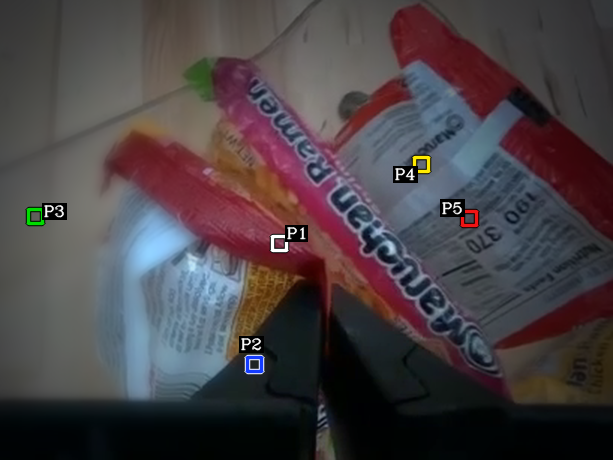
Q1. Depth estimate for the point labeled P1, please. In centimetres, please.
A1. 11.6cm

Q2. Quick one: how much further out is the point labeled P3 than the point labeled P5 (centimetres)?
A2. 7.0cm

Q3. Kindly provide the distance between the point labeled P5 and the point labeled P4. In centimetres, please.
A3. 2.2cm

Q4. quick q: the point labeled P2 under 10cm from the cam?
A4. yes

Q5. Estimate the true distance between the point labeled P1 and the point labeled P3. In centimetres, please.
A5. 16.5cm

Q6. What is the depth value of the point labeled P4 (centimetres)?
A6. 15.7cm

